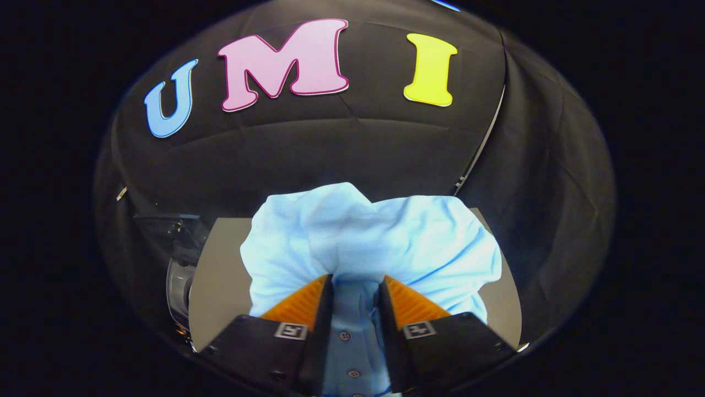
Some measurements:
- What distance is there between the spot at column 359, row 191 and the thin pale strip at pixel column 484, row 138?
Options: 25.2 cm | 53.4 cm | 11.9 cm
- 53.4 cm
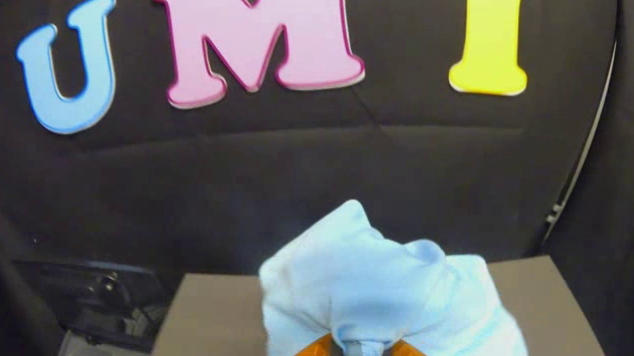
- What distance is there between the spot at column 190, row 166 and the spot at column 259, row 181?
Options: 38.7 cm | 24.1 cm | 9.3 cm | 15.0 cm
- 15.0 cm
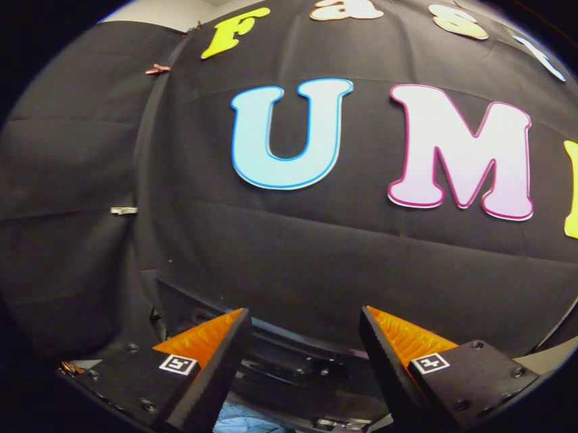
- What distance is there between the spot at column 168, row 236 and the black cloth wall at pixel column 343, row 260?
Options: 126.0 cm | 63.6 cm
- 63.6 cm
